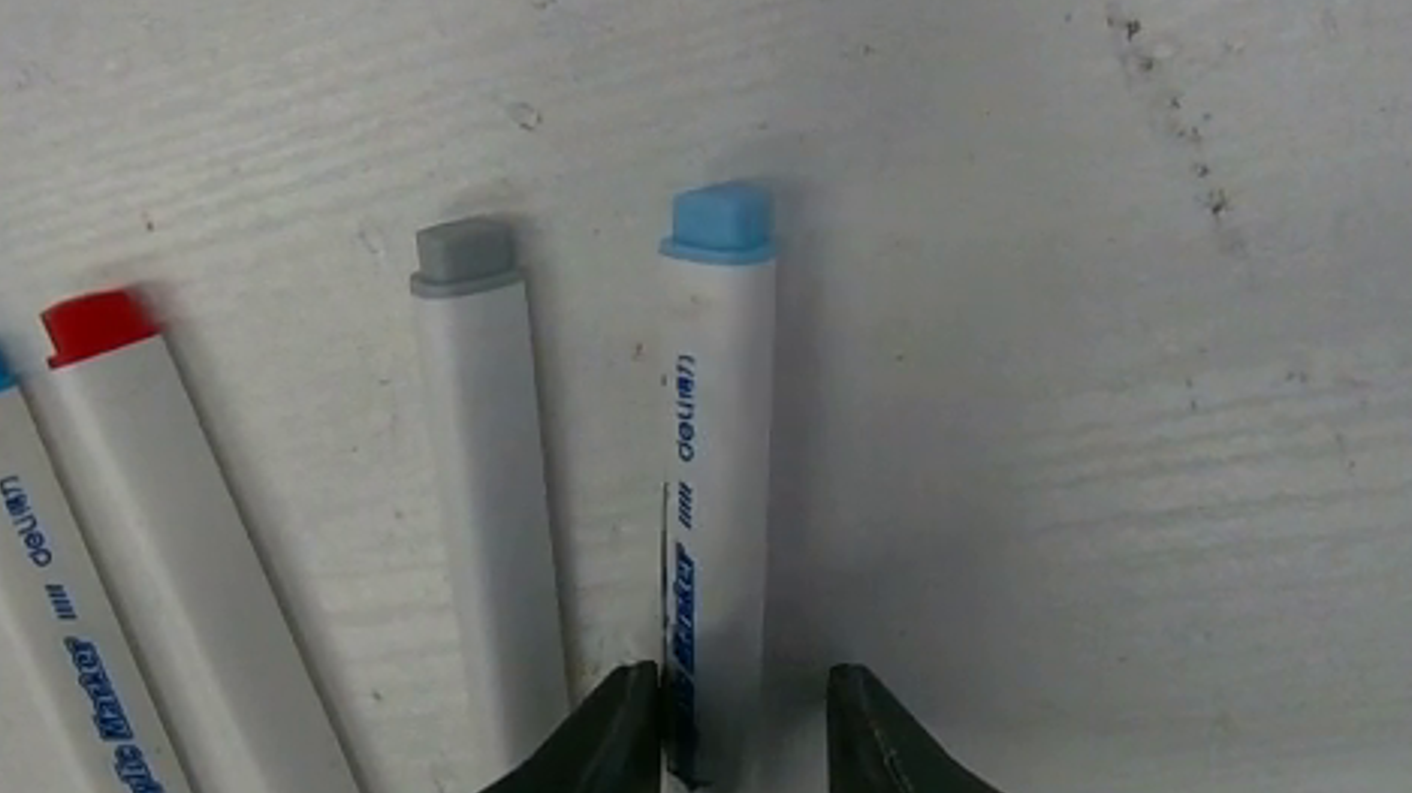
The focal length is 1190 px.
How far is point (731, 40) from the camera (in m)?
0.128
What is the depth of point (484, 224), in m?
0.135
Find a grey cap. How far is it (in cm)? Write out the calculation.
Position in the image: (469, 257)
Edges: (422, 265), (513, 247)
Span in pixels = √((513 − 422)² + (265 − 247)²) = 93 px
Actual span ≈ 1.1 cm
Depth = focal length × actual span ÷ span in pixels = 1190 × 1.1 ÷ 93 = 14.1 cm
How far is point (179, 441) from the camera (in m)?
0.147
